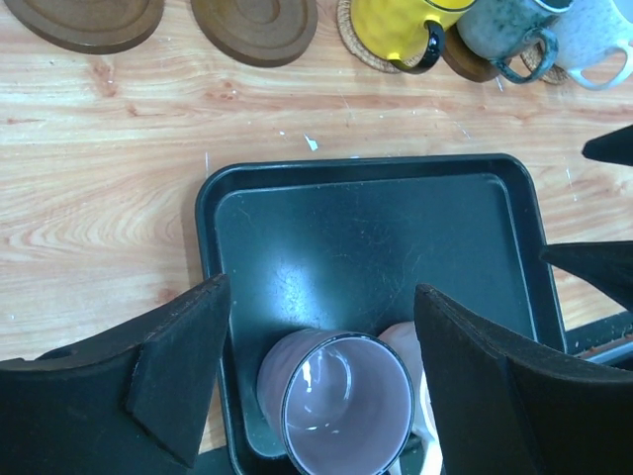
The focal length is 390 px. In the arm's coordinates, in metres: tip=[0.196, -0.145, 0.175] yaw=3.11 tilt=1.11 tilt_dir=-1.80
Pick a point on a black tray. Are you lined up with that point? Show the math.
Black tray: at (323, 244)
Spot straight below the gripper: (243, 301)
Error right in the picture ≈ 0.064 m
Error up in the picture ≈ 0.051 m
Picture right, in the arm's axes = (cos(yaw), sin(yaw)) = (cos(3.11), sin(3.11)) = (-1.000, 0.032)
Picture up, in the arm's axes = (-sin(yaw), cos(yaw)) = (-0.032, -1.000)
Move = error right × picture right + error up × picture up = 0.064 × (-1.000, 0.032) + 0.051 × (-0.032, -1.000) = (-0.066, -0.049) m
New position = tip + move = (0.196, -0.145) + (-0.066, -0.049) = (0.130, -0.194) m
Distance to move = √((-0.066)² + (-0.049)²) = 0.082 m
Lined up (within 0.02 m)? 0.082 ≥ 0.02, so no
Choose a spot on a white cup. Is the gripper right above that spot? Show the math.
White cup: at (594, 30)
Spot straight below the gripper: (243, 301)
Error right in the picture ≈ 0.330 m
Error up in the picture ≈ 0.292 m
Picture right, in the arm's axes = (cos(yaw), sin(yaw)) = (cos(3.11), sin(3.11)) = (-1.000, 0.032)
Picture up, in the arm's axes = (-sin(yaw), cos(yaw)) = (-0.032, -1.000)
Move = error right × picture right + error up × picture up = 0.330 × (-1.000, 0.032) + 0.292 × (-0.032, -1.000) = (-0.339, -0.281) m
New position = tip + move = (0.196, -0.145) + (-0.339, -0.281) = (-0.143, -0.426) m
Distance to move = √((-0.339)² + (-0.281)²) = 0.440 m
Lined up (within 0.02 m)? 0.440 ≥ 0.02, so no
